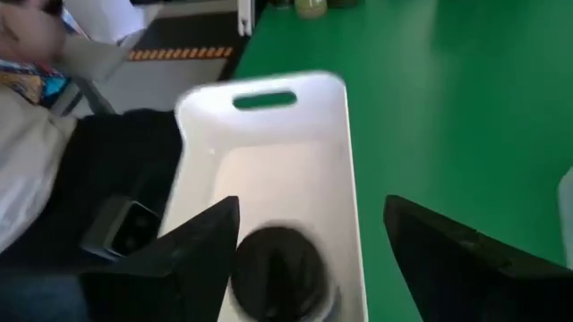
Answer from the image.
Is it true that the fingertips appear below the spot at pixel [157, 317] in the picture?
No.
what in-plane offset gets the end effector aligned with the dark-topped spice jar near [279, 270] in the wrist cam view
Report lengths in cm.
1.3 cm left / 4.3 cm down.
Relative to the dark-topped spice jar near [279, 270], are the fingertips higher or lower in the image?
Higher.
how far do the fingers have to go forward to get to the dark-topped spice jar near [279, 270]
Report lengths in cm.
1.6 cm.
